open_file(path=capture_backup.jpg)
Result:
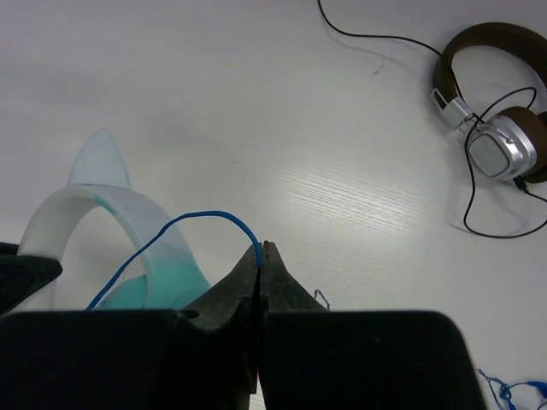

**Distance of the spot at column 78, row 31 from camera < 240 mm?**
no

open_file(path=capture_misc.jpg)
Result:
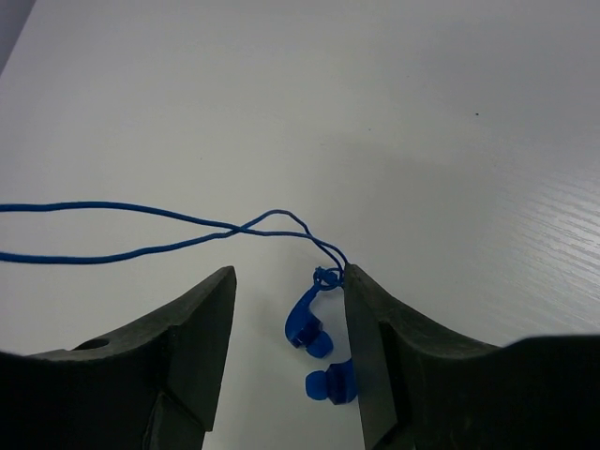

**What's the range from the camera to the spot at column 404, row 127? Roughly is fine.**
around 173 mm

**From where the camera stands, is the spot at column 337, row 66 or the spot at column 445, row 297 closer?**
the spot at column 445, row 297

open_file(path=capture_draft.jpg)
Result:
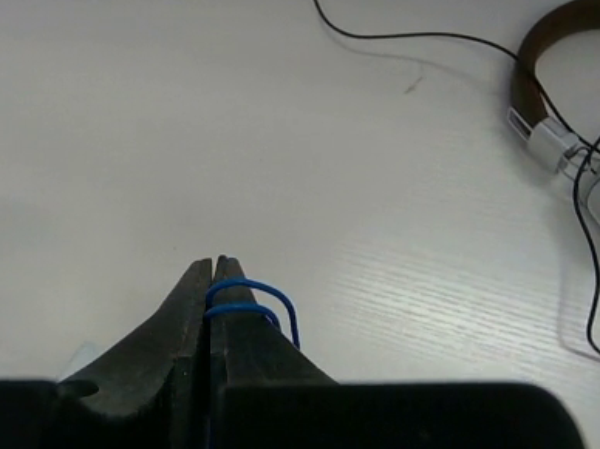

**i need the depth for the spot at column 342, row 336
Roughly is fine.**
around 407 mm

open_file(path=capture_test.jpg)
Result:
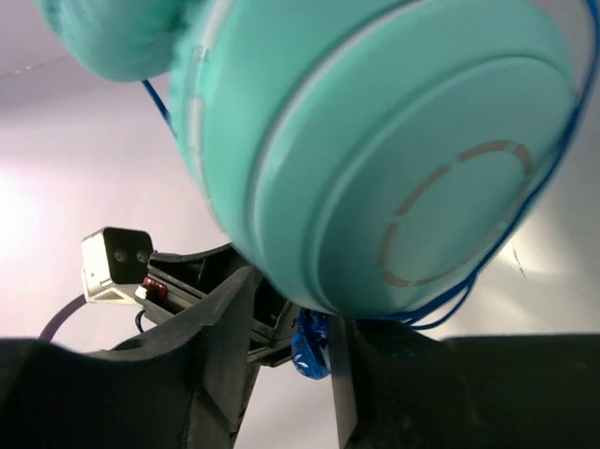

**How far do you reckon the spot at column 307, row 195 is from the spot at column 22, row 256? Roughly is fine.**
around 874 mm

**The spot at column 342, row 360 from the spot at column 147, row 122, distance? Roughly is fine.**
around 743 mm

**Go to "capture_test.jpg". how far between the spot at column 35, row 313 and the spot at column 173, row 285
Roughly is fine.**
around 693 mm

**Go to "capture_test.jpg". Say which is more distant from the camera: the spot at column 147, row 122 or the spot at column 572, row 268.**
the spot at column 147, row 122

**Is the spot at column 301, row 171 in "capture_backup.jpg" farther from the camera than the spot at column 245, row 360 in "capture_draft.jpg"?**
yes

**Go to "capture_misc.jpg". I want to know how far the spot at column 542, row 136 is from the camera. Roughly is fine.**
around 144 mm

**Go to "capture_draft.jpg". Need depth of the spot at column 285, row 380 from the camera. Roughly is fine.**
around 77 mm

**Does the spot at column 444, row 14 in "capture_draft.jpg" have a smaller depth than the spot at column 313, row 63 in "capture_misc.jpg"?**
no

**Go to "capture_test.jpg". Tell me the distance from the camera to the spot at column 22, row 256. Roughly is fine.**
around 732 mm

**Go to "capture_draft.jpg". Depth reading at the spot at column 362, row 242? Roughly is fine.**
around 426 mm

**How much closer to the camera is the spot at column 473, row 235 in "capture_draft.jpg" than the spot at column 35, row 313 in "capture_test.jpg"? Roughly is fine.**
300 mm

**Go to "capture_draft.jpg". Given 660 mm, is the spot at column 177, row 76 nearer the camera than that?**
yes

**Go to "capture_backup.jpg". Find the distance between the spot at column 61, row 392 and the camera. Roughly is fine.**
around 29 mm

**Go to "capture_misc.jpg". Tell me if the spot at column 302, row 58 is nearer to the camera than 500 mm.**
yes

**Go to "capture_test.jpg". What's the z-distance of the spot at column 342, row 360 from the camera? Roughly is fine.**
around 85 mm

